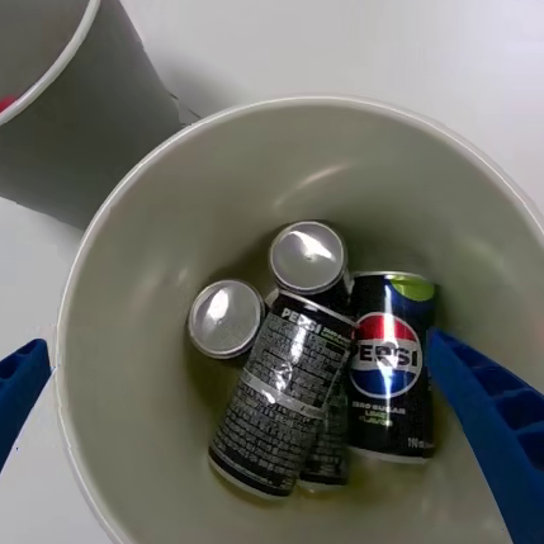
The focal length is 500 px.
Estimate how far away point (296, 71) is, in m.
0.509
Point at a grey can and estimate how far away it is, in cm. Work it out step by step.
Position in the image: (226, 317)
Endpoints: (208, 357), (240, 281)
Size in pixels = √((240 − 208)² + (357 − 281)²) = 82 px
Real size ≈ 5.2 cm
Depth = focal length × real size ÷ size in pixels = 500 × 5.2 ÷ 82 = 31.7 cm
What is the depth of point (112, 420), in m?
0.229
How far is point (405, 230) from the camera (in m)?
0.292
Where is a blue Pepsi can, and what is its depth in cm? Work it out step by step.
Position in the image: (391, 383)
Endpoints: (390, 457), (391, 271)
Size in pixels = √((391 − 390)² + (457 − 271)²) = 186 px
Real size ≈ 10.2 cm
Depth = focal length × real size ÷ size in pixels = 500 × 10.2 ÷ 186 = 27.4 cm
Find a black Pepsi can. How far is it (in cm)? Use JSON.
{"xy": [283, 396], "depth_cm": 26.3}
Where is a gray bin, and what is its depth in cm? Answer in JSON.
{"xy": [51, 114], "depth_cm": 30.5}
